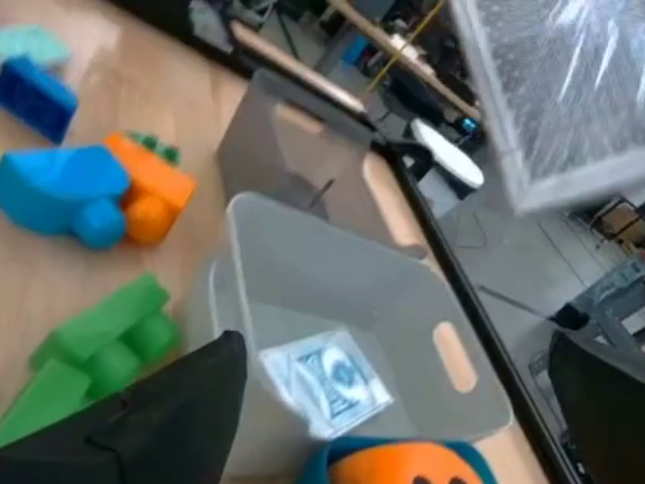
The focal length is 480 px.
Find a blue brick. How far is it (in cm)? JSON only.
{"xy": [31, 95], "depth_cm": 30.0}
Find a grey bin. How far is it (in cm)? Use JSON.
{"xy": [297, 281], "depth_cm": 33.8}
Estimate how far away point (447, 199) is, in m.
2.191
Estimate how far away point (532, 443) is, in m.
0.459
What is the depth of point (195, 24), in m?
0.542
